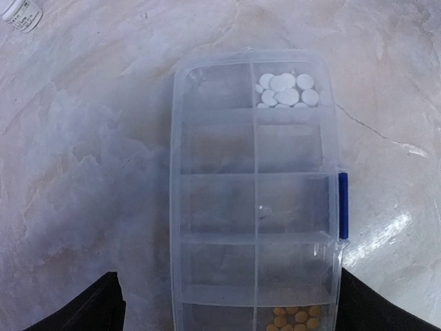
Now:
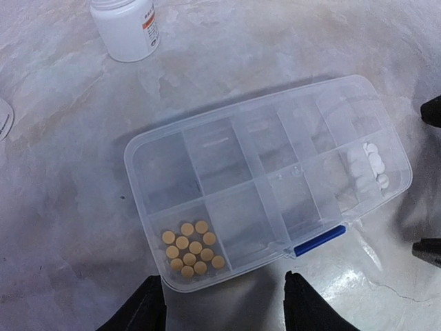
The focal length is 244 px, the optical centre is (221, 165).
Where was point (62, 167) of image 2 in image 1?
[67, 29]
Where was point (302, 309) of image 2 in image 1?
on the gripper
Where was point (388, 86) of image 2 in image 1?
out of view
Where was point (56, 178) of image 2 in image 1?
[61, 35]
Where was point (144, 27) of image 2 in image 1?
out of view
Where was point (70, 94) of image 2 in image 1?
out of view
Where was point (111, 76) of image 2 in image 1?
out of view
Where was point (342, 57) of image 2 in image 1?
out of view
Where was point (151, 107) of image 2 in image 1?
out of view
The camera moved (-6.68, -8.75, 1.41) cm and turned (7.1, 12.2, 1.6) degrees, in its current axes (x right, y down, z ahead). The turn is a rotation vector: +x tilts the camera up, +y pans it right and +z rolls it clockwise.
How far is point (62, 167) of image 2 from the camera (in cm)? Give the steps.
Same point in image 1: (67, 29)
Lens distortion: too large to triangulate
Depth ≈ 11.2 cm
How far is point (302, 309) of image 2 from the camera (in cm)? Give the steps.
Same point in image 1: it moves with the camera, so can't triangulate
Depth ≈ 7.0 cm
